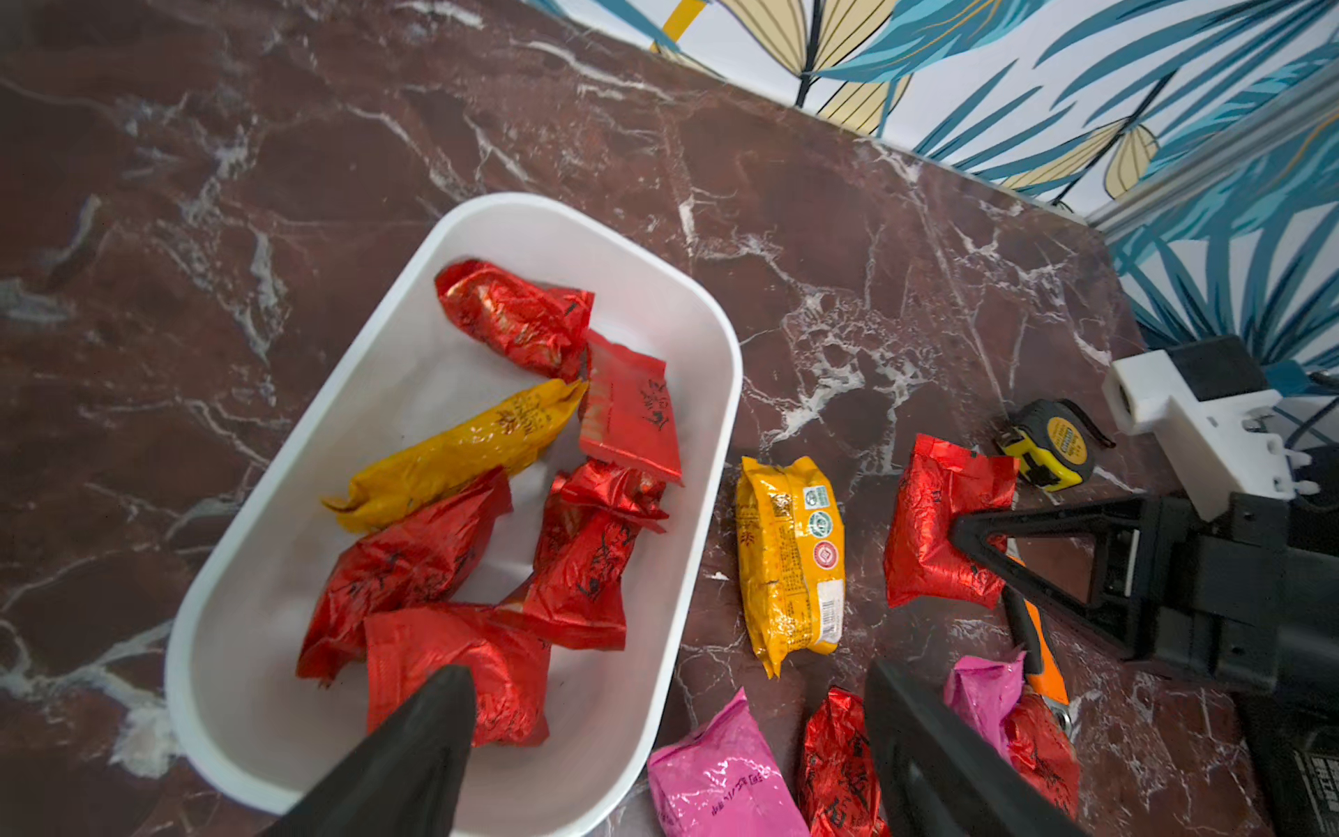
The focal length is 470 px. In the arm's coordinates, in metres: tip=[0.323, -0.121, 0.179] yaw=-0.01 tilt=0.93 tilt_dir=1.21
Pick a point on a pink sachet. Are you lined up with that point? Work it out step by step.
Pink sachet: pixel (718, 786)
Spot straight below the gripper: (558, 652)
Offset right in the image: about 0.079 m
Offset up in the image: about -0.054 m
Image right, in the arm's axes = (cos(yaw), sin(yaw)) = (cos(-0.01), sin(-0.01)) = (1.000, -0.010)
Image up, in the arm's axes = (-sin(yaw), cos(yaw)) = (0.010, 1.000)
Move = offset right * image right + offset up * image up = 0.079 * (1.000, -0.010) + (-0.054) * (0.010, 1.000) = (0.078, -0.055) m
Goal = tip + move = (0.323, -0.121) + (0.078, -0.055) = (0.401, -0.176) m
Distance to move = sqrt(0.078^2 + (-0.055)^2) = 0.095 m
Lined up (within 0.02 m)? 0.095 >= 0.02, so no
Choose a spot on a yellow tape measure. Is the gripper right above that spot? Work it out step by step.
Yellow tape measure: pixel (1043, 440)
Spot straight below the gripper: (558, 652)
Offset right in the image: about 0.400 m
Offset up in the image: about 0.140 m
Image right, in the arm's axes = (cos(yaw), sin(yaw)) = (cos(-0.01), sin(-0.01)) = (1.000, -0.010)
Image up, in the arm's axes = (-sin(yaw), cos(yaw)) = (0.010, 1.000)
Move = offset right * image right + offset up * image up = 0.400 * (1.000, -0.010) + 0.140 * (0.010, 1.000) = (0.401, 0.136) m
Goal = tip + move = (0.323, -0.121) + (0.401, 0.136) = (0.724, 0.015) m
Distance to move = sqrt(0.401^2 + 0.136^2) = 0.423 m
Lined up (within 0.02 m)? 0.423 >= 0.02, so no
